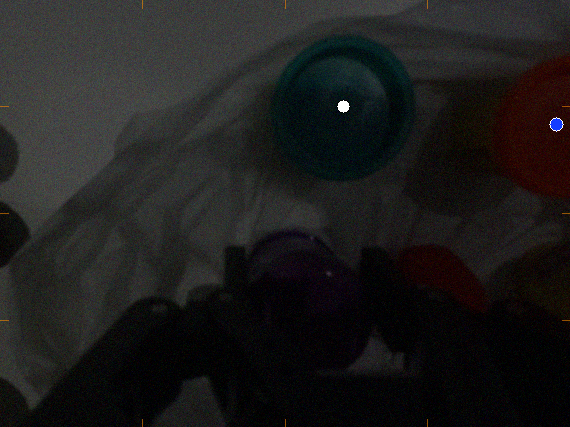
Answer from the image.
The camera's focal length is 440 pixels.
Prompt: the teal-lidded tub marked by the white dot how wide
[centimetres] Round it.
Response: 5 centimeters.

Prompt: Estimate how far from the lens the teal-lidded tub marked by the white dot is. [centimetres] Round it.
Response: 16 centimeters.

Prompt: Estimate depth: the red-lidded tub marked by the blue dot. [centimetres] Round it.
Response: 16 centimeters.

